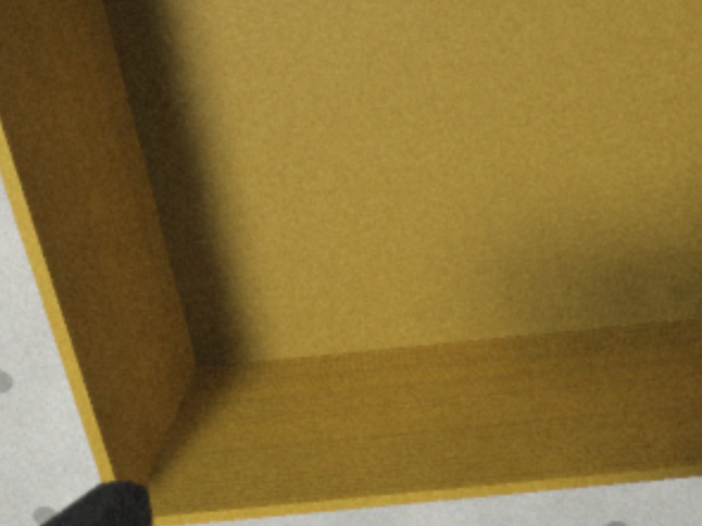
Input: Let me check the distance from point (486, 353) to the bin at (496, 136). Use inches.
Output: 2.3 inches.
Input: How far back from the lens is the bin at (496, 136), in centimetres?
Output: 21.5 centimetres.
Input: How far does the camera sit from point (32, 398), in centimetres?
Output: 26.7 centimetres.
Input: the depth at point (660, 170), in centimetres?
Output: 21.5 centimetres.
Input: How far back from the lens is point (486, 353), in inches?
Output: 9.3 inches.
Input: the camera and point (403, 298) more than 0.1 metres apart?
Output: Yes.
